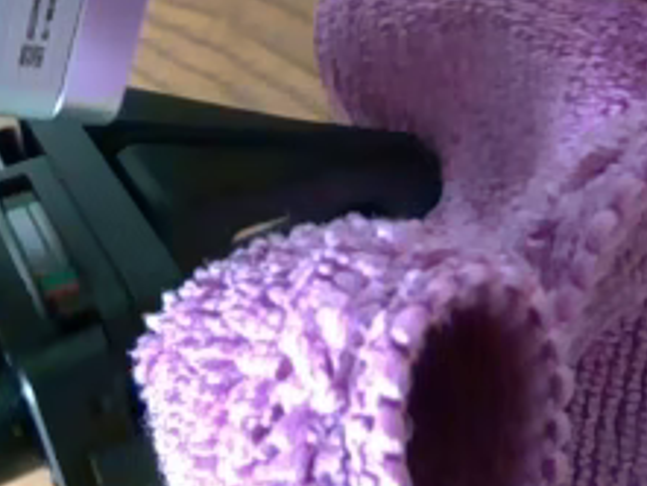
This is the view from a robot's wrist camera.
The surface at (136, 250) or the surface at (402, 139): which one is nearer the camera? surface at (136, 250)
Which is further into the scene, the surface at (4, 68) or the surface at (294, 127)? surface at (294, 127)
Which one's further back, the surface at (182, 139) or the surface at (346, 106)? surface at (346, 106)
i need the depth for the surface at (156, 48)
In cm, please. 33.7
